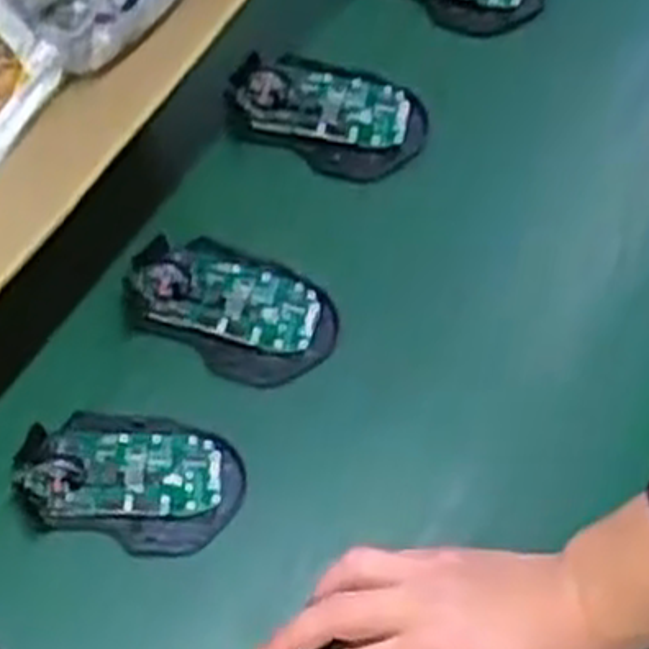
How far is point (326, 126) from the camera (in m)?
0.760
